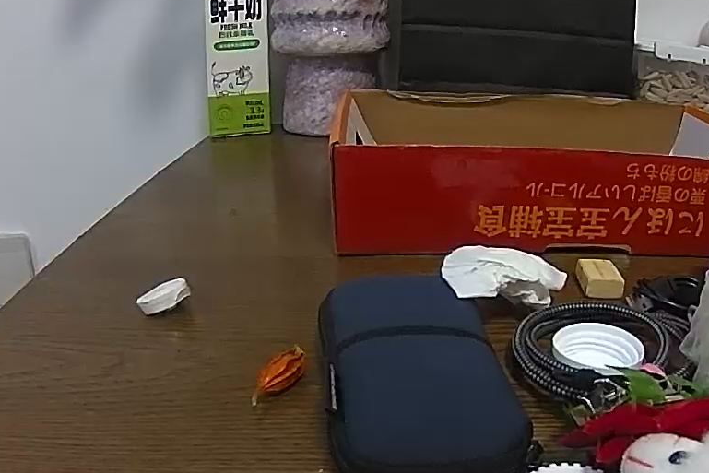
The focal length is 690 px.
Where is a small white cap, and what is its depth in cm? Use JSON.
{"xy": [163, 298], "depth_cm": 34.6}
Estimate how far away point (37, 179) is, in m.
0.87
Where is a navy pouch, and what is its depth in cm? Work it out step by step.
Location: (412, 385)
Edge pixels: (323, 398), (509, 378)
Apparent size = √((509 - 323)² + (398 - 378)²) = 187 px
Physical size ≈ 6.9 cm
Distance from the camera = focal length × physical size / apparent size = 690 × 6.9 / 187 = 25.5 cm
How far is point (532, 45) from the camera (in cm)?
69.2
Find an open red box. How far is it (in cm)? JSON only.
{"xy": [541, 201], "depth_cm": 41.7}
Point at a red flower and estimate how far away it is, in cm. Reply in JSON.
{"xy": [661, 418], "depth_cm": 20.9}
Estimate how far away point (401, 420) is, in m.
0.23
